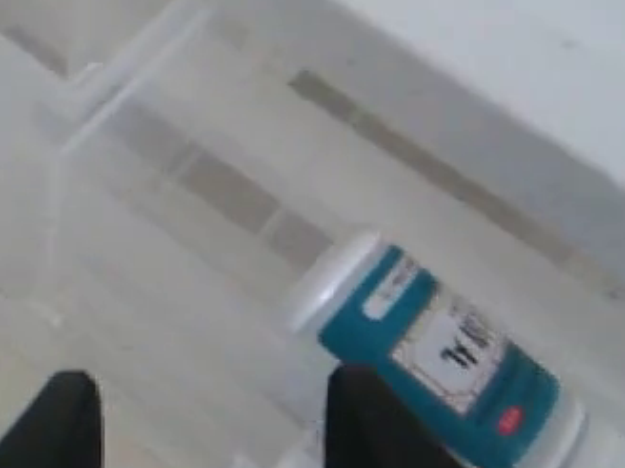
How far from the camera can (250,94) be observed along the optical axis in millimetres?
182

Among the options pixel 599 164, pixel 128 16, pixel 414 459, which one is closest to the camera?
pixel 414 459

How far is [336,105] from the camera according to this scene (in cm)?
17.2

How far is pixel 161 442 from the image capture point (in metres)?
0.34

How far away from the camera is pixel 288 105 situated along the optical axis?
0.588 feet

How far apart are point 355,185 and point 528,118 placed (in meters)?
0.06

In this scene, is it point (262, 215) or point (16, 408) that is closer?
point (262, 215)

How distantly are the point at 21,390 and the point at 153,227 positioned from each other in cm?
12.5

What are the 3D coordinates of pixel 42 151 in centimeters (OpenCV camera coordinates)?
(-7.0, -2.1, 23.9)

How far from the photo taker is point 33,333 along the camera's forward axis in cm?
34.1

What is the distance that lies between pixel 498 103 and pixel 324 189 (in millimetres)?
62

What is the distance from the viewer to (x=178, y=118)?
201 mm

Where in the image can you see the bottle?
(444, 362)

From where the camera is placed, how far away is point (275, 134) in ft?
0.62

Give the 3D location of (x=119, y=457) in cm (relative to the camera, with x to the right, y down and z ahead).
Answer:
(-6.8, 7.9, 33.3)

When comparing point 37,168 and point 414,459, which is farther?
point 37,168

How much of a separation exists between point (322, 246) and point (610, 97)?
8.2 cm

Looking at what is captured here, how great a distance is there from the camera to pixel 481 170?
0.491 feet
